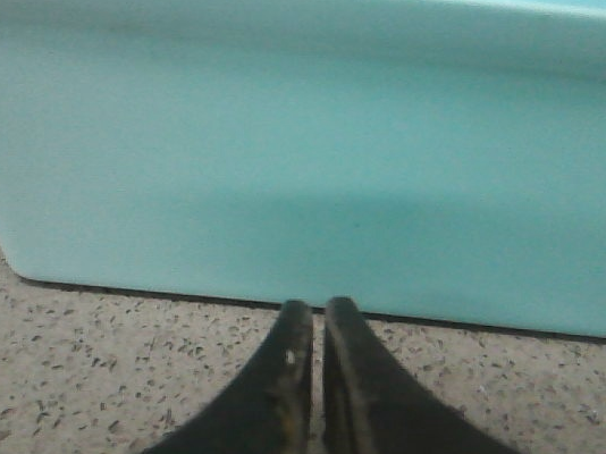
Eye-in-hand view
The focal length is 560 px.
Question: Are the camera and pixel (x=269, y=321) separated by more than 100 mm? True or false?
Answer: true

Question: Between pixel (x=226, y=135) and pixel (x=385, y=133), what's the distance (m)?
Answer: 0.038

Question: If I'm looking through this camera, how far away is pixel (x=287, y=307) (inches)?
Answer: 4.2

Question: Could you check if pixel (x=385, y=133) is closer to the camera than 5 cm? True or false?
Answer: false

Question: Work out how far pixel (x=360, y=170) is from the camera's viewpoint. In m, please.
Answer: 0.139

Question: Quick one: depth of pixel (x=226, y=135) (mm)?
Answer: 135

